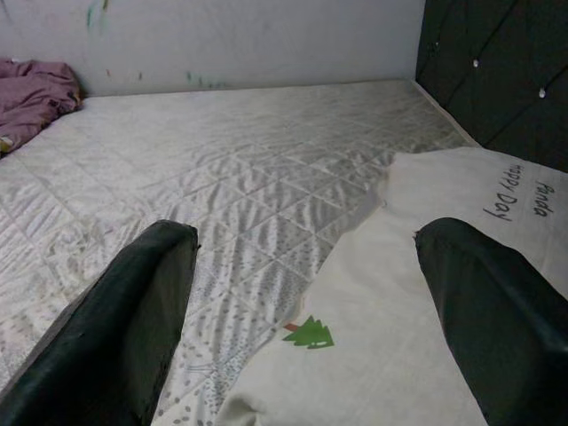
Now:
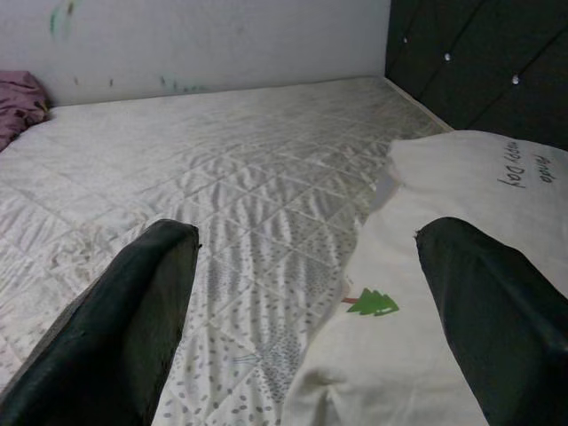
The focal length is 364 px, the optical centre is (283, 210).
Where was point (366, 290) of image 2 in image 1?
[310, 318]
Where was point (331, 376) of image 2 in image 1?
[254, 406]
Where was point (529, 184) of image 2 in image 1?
[517, 216]
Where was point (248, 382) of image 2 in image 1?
[196, 393]
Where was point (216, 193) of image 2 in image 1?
[215, 194]
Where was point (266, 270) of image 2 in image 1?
[243, 278]
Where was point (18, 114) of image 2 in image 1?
[51, 103]
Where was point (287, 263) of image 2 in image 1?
[265, 273]
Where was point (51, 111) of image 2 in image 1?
[84, 101]
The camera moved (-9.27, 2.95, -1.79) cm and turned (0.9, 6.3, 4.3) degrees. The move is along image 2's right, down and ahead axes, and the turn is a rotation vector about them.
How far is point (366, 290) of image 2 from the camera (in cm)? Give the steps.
In image 1: (310, 318)
Lens distortion: small
Corrected for the turn = (310, 318) rotated by (-0.9, -6.3, -4.3) degrees = (278, 323)
Parallax in x = 278 - 366 = -88 px
Pixels from centre = 278 - 283 = -5 px
Depth = (focal length * move right - pixels from centre * move ahead) / parallax = (364 * (-9.27) - (-5) * (-1.79)) / (-88) = (-3374.28 - 8.95) / (-88) = -3383.23 / (-88) = 38.4 cm
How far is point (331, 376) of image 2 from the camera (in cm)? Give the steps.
In image 1: (254, 406)
Lens distortion: small
Corrected for the turn = (254, 406) rotated by (-0.9, -6.3, -4.3) degrees = (228, 419)
Parallax in x = 228 - 331 = -103 px
Pixels from centre = 228 - 283 = -55 px
Depth = (focal length * move right - pixels from centre * move ahead) / parallax = (364 * (-9.27) - (-55) * (-1.79)) / (-103) = (-3374.28 - 98.45) / (-103) = -3472.73 / (-103) = 33.7 cm
